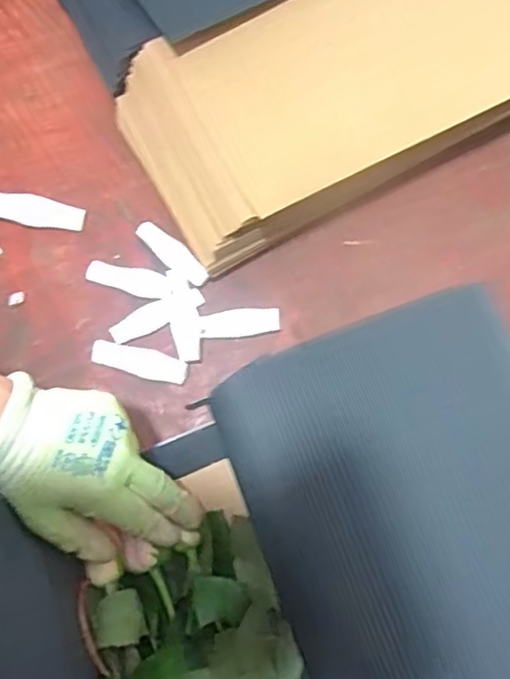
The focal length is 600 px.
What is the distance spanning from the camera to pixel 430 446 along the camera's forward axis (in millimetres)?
323

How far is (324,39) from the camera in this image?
52.3cm

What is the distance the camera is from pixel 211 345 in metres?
0.580

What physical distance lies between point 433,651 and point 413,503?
67 mm

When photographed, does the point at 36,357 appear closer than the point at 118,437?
No

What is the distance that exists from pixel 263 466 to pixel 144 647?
7.37 inches

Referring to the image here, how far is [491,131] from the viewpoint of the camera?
1.983ft

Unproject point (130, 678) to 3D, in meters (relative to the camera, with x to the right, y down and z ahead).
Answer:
(-0.080, 0.220, 0.436)

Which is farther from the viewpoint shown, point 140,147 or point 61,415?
point 140,147

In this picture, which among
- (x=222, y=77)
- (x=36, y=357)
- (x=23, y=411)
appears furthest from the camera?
(x=36, y=357)

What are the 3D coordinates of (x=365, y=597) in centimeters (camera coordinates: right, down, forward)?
(5.8, 13.1, 32.7)

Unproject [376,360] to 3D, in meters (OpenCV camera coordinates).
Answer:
(0.068, 0.010, 0.331)

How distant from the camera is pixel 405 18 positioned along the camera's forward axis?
0.536 metres

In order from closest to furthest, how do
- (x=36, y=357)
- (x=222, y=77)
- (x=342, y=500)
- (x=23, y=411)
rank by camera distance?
(x=342, y=500), (x=23, y=411), (x=222, y=77), (x=36, y=357)

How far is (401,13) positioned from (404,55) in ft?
0.165

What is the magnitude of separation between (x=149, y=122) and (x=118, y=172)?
0.230 feet

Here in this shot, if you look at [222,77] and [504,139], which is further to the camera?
[504,139]

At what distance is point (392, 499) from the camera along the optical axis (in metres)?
0.326

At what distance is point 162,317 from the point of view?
585 millimetres

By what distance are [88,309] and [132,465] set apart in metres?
0.216

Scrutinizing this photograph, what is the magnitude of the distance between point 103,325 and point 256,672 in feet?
1.045

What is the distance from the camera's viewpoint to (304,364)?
0.341 meters

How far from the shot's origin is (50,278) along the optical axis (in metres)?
0.605
